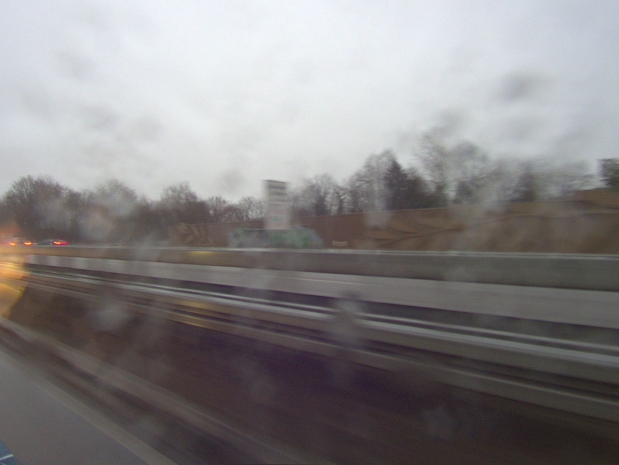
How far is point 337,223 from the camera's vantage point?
32.3 metres

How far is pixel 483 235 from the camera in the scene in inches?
946

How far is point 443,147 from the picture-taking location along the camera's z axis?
58.4m

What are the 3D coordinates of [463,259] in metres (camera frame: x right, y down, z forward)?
(7.88, 1.36, 20.56)

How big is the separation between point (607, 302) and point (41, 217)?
88.6m

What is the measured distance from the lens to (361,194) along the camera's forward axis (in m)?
50.7

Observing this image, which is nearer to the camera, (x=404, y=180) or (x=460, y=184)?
(x=460, y=184)

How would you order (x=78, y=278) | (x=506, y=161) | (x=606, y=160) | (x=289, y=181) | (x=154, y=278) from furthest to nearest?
(x=506, y=161) > (x=606, y=160) > (x=289, y=181) > (x=154, y=278) > (x=78, y=278)

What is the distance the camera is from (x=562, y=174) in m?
45.4

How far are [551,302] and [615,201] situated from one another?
21779 mm

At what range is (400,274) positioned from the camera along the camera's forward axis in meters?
2.97

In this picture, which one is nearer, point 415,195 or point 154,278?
point 154,278

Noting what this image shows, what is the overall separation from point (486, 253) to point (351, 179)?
91.6 ft

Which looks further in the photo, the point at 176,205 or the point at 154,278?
the point at 176,205

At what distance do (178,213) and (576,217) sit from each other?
6533cm

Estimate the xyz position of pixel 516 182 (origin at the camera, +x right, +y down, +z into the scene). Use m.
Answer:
(23.47, -5.55, 45.95)

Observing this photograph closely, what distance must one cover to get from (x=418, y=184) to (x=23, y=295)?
197ft

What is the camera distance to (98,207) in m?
76.0

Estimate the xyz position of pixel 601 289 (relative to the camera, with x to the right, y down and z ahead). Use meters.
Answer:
(1.63, 0.31, 2.30)

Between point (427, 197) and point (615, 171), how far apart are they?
20.5 metres

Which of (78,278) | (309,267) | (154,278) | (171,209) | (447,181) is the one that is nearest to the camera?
(309,267)

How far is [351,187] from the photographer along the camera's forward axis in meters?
50.6

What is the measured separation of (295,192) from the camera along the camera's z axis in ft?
84.5
